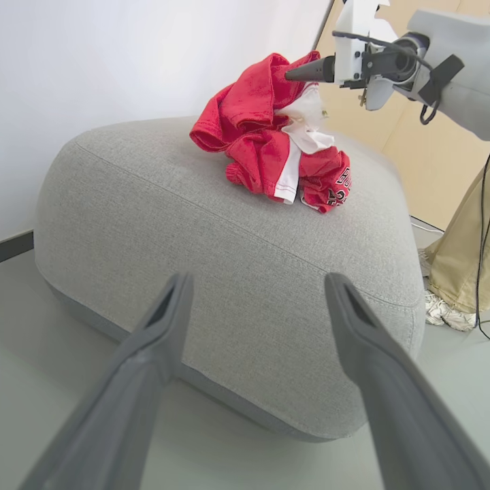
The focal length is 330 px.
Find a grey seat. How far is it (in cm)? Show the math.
Position in the image: (145, 216)
Endpoints: (66, 144), (418, 346)
Apparent size = sqrt((418 - 66)^2 + (346 - 144)^2) = 406 px
Physical size ≈ 54.4 cm
Distance = focal length * physical size / apparent size = 330 * 54.4 / 406 = 44.2 cm
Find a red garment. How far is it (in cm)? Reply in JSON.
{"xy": [236, 128], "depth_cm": 43.0}
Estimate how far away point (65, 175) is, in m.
0.445
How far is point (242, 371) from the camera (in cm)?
45.6
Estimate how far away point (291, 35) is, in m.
1.408
